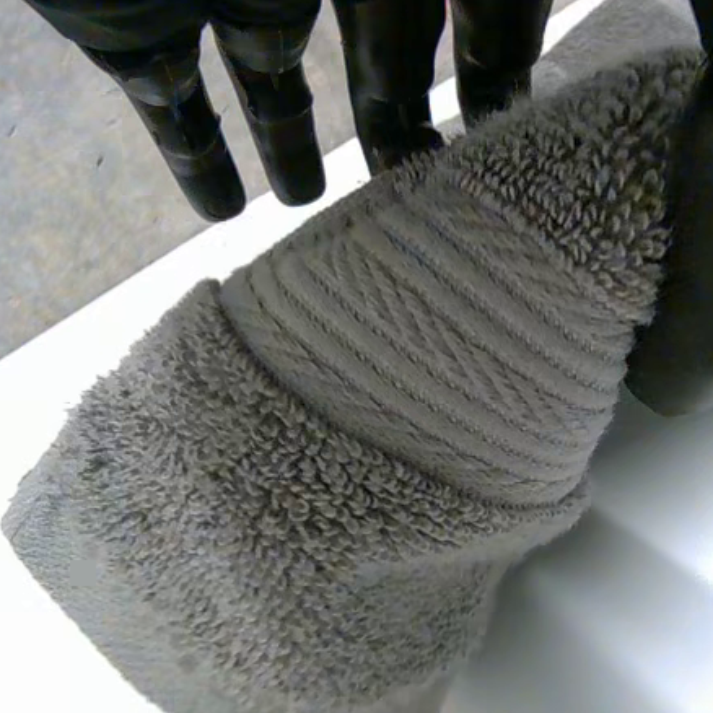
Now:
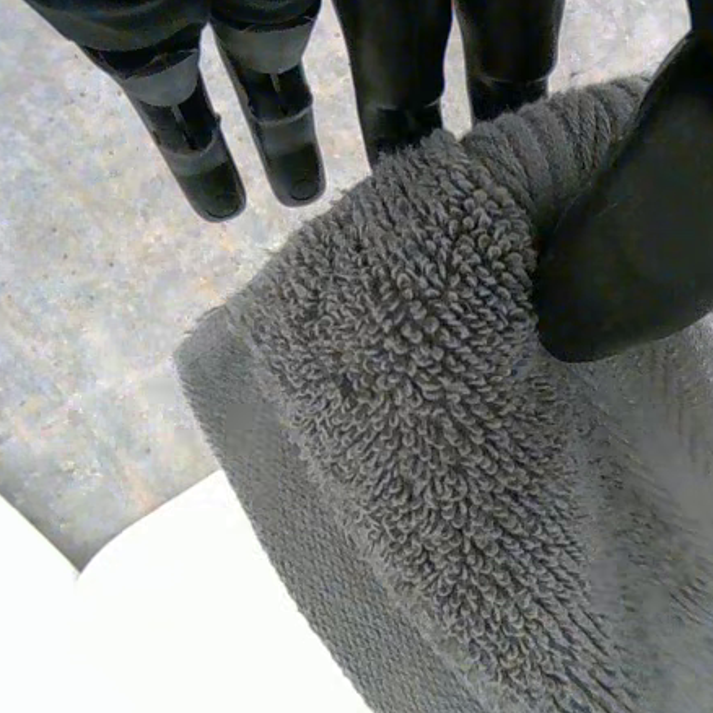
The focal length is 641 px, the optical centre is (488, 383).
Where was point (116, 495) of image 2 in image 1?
out of view
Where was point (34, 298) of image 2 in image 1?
out of view
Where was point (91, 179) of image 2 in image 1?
out of view
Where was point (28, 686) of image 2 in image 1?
out of view
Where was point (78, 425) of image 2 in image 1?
out of view
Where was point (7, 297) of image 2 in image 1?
out of view
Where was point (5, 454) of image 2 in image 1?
out of view
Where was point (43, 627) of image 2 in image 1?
out of view
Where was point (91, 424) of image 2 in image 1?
out of view
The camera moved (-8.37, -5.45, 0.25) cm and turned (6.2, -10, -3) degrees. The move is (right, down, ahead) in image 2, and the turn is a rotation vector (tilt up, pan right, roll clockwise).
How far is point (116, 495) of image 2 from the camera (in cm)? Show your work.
Same point in image 1: out of view, so can't triangulate
Depth ~ 62.2 cm
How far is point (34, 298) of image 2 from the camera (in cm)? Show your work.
Same point in image 1: out of view, so can't triangulate
Depth ~ 55.4 cm
